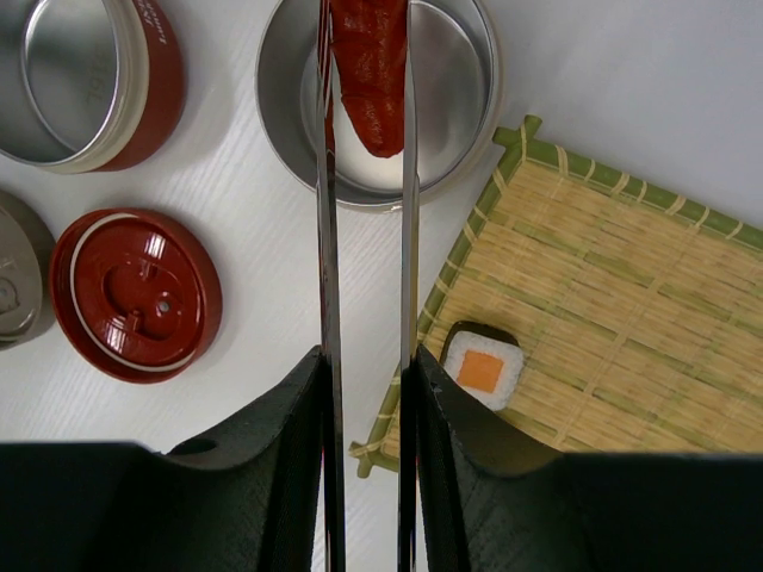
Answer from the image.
the red lid width estimate = 116 millimetres
estimated depth of the red lid = 312 millimetres
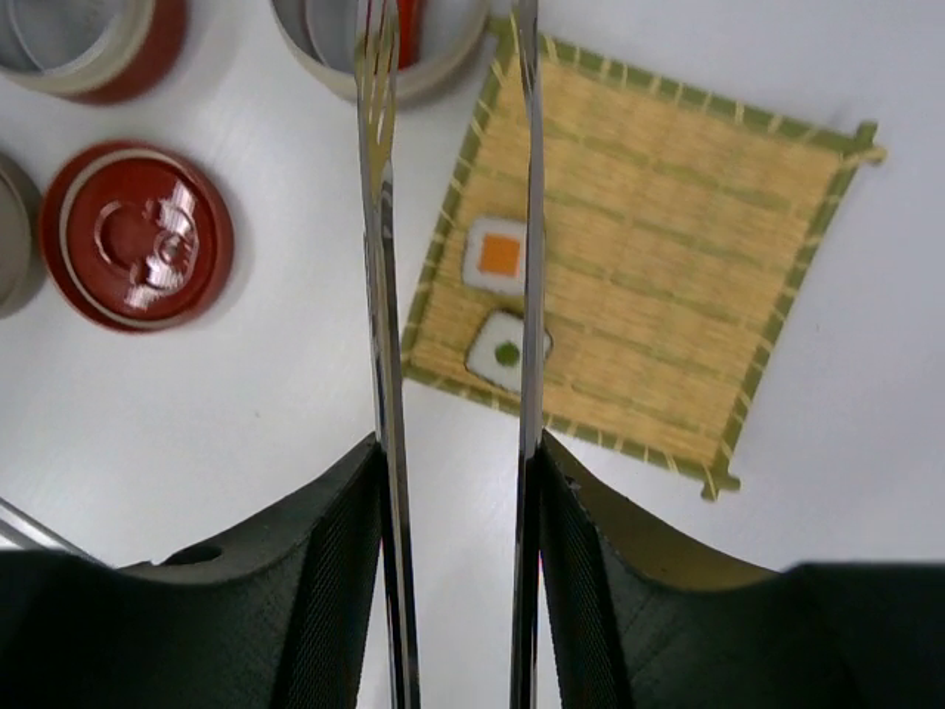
estimated depth of the red lid = 361 millimetres
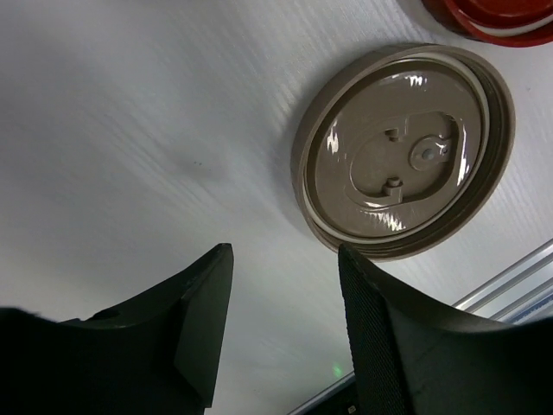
estimated depth of the taupe lid = 178 millimetres
